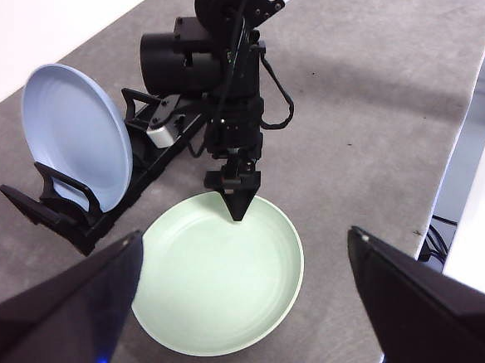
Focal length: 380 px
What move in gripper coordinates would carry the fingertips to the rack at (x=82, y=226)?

21.2 cm left, 17.5 cm down, 31.6 cm forward.

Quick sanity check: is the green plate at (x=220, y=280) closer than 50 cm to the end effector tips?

Yes.

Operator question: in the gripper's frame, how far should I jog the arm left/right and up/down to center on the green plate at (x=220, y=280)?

3.0 cm left, 20.8 cm down.

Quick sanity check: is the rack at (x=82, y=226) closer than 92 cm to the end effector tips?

Yes.

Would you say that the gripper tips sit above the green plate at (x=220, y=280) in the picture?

Yes.

